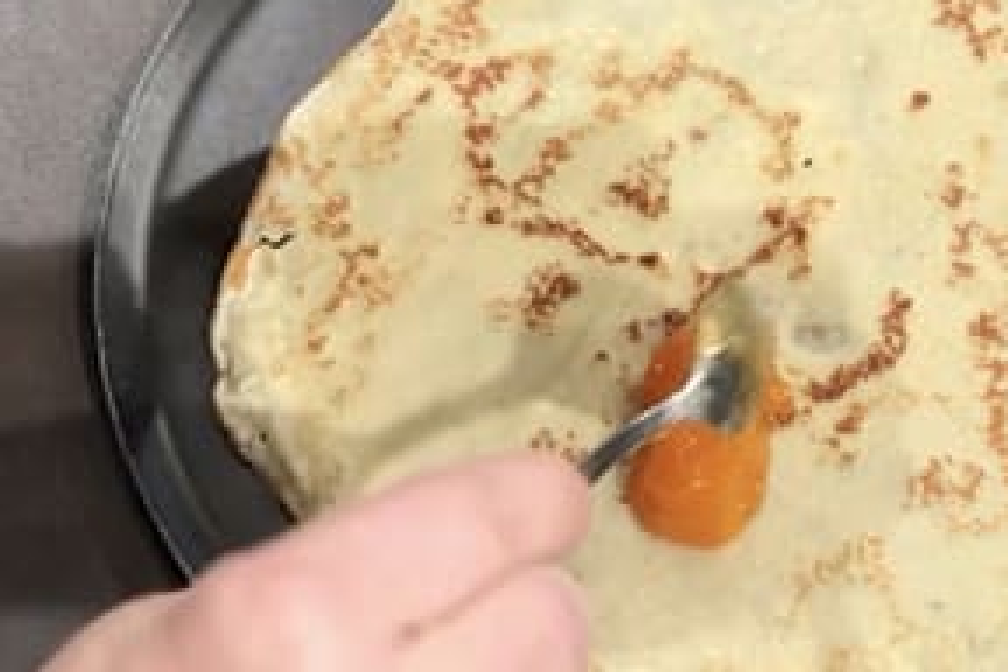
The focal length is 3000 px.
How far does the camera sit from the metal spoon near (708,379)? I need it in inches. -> 21.9
